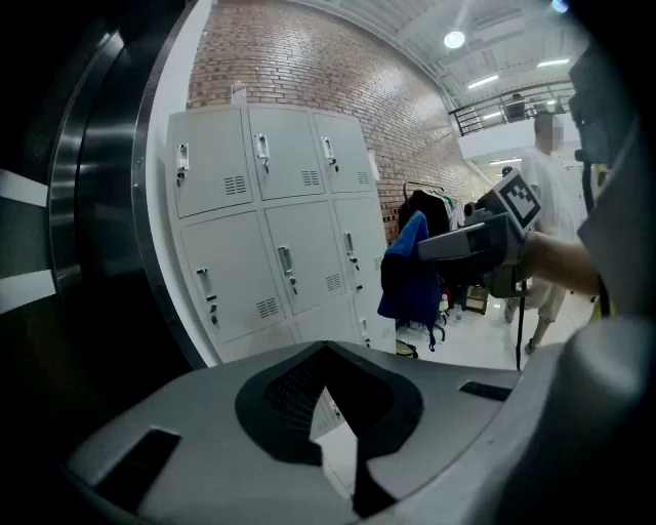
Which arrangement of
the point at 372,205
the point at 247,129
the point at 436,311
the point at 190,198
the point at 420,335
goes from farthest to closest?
the point at 420,335, the point at 372,205, the point at 247,129, the point at 190,198, the point at 436,311

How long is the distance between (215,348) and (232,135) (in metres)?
0.78

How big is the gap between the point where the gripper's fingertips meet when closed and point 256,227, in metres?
0.50

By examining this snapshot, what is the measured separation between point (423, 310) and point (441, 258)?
0.07 metres

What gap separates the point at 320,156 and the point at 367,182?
27.1cm

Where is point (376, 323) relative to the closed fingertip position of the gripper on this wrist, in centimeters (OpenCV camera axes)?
(26.5, 29.3, 71.3)

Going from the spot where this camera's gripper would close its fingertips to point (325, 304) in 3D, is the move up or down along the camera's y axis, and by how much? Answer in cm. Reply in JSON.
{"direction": "down", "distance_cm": 12.6}

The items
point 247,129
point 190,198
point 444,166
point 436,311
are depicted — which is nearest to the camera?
point 436,311

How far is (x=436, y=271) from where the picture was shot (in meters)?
0.19

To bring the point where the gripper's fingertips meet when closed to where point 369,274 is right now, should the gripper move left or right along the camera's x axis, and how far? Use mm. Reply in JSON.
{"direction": "right", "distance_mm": 199}

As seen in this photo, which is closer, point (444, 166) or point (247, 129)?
point (247, 129)

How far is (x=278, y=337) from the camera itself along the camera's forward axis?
1.839 ft

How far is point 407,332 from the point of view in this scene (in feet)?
5.06

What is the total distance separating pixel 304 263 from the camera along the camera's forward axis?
59.5cm

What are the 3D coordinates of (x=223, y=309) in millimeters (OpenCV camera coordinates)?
(-359, 161, 462)

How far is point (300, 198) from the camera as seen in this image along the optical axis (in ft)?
1.86

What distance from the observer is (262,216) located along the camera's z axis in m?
0.51

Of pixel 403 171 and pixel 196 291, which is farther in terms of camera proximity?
pixel 403 171

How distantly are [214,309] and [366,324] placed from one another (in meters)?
0.70

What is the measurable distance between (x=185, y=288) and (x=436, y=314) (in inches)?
26.22

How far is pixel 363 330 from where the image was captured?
77.8 centimetres

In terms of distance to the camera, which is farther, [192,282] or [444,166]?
[444,166]

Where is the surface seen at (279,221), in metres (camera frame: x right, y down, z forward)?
(-0.178, -0.147, 0.536)

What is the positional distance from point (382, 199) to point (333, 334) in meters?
1.23

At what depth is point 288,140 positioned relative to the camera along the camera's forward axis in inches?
20.35

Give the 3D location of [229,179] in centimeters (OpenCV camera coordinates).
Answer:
(-33.8, -28.2, 43.7)

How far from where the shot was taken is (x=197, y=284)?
41.6 centimetres
